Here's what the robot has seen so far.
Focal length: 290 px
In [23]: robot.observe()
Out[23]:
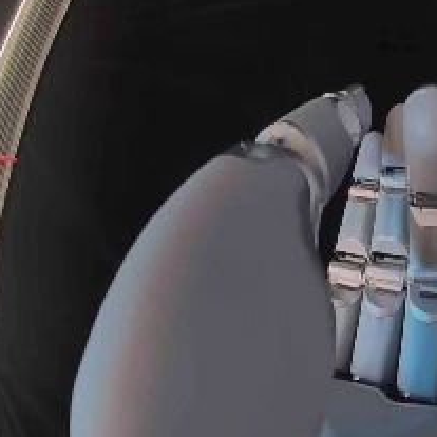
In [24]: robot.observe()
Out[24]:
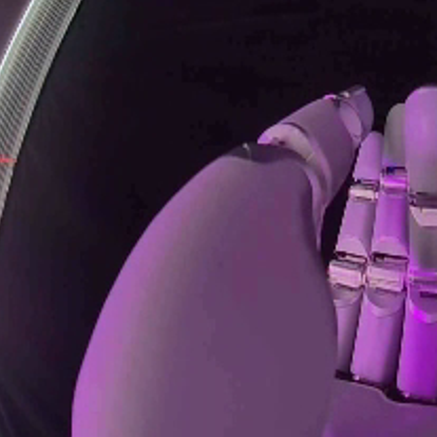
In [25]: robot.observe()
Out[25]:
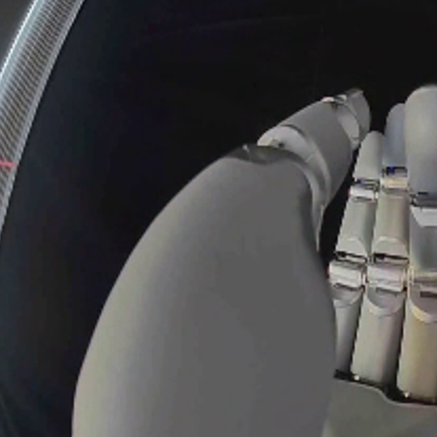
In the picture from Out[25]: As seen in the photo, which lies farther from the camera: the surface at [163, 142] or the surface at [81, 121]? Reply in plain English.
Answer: The surface at [81, 121] sits farther back.
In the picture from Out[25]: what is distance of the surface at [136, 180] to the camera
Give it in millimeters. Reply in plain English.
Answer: Looks like 949 millimetres.
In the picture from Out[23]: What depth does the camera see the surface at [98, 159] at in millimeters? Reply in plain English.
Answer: The depth is 1029 millimetres.
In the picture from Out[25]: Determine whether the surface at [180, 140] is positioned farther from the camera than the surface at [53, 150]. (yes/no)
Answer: No
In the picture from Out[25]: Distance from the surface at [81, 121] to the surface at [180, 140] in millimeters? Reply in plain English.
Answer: Close to 573 millimetres.
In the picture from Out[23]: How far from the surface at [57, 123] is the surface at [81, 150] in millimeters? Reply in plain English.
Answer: That's roughly 255 millimetres.
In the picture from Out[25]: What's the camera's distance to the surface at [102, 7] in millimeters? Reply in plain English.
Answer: Its depth is about 1361 millimetres.
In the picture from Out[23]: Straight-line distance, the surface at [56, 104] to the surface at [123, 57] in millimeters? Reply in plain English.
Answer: Straight line: 433 millimetres.
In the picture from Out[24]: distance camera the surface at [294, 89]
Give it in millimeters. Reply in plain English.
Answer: 739 millimetres from the camera.
